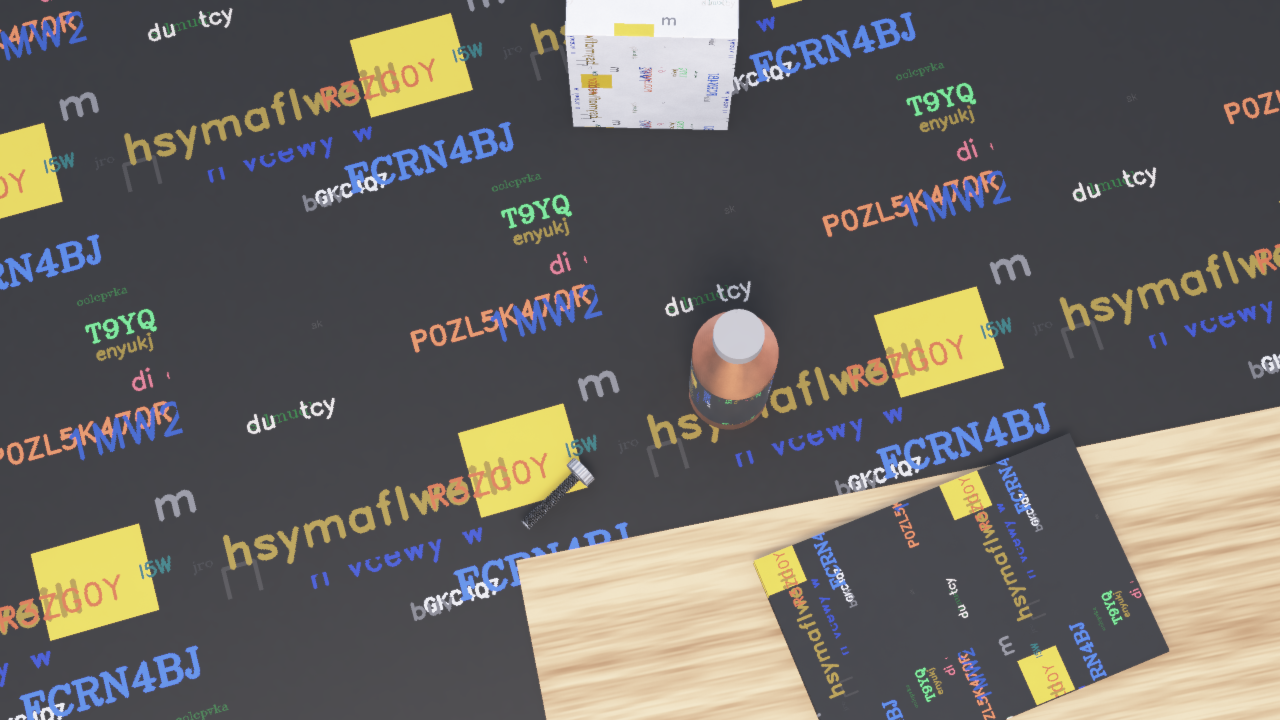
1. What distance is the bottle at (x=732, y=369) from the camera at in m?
1.25
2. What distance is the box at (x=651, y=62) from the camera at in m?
1.30
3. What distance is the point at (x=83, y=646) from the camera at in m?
1.33
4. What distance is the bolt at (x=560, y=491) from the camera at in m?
1.34
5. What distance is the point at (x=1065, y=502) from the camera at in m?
1.34
